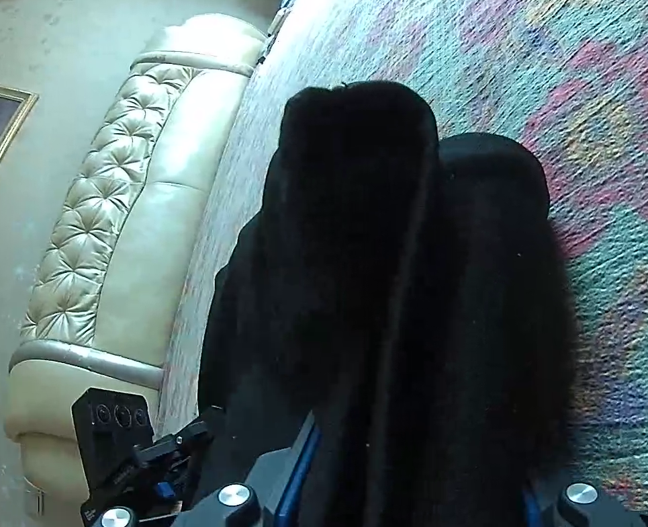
<question>Who's farther from the camera here, the point at (81, 242) or the point at (607, 204)?</question>
<answer>point at (81, 242)</answer>
<question>Check whether the headboard at (121, 200) lies at a greater depth than the point at (628, 392). (yes/no)</question>
<answer>Yes.</answer>
<question>Kindly provide the distance between the headboard at (121, 200) and the point at (607, 204). Answer in centimeters. Digits only.</question>
<answer>149.0</answer>
<question>Which of the point at (534, 48) and the point at (586, 43) is at the greater distance from the camera?</question>
<answer>point at (534, 48)</answer>
<question>what is distance of the point at (117, 172) to the camera
Answer in centimeters. Digits only.</question>
<answer>137.9</answer>
<question>What's the range from the camera to the point at (532, 98), in centimeters? Digits only.</question>
<answer>17.5</answer>
<question>Between the point at (81, 242) and the point at (628, 392), what's the distance, in centimeters? Digits only.</question>
<answer>149.7</answer>
<question>Can you estimate how far the point at (534, 48) is from the point at (117, 172), in centimeters? Digits only.</question>
<answer>150.8</answer>
